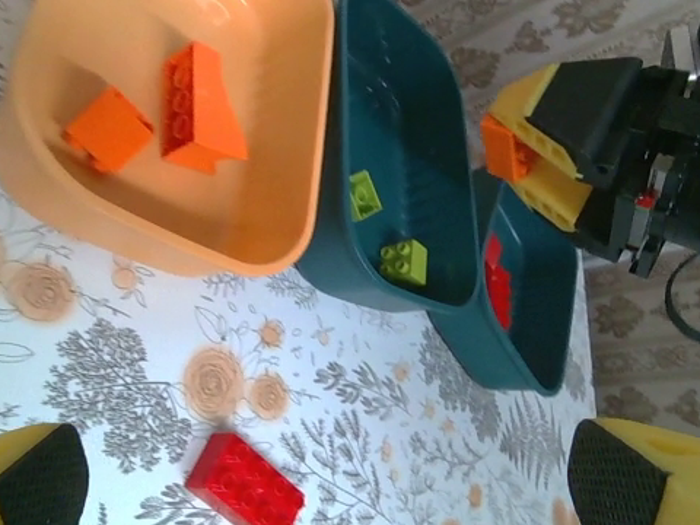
> To push the green brick at (406, 257) away from the red lego at (241, 486), should I put my hand on the right or left side of the green brick at (406, 257), as seen from the camera?
left
> Would pulling the green brick at (406, 257) toward the red lego at (241, 486) mean dragging it to the right in the image?
no
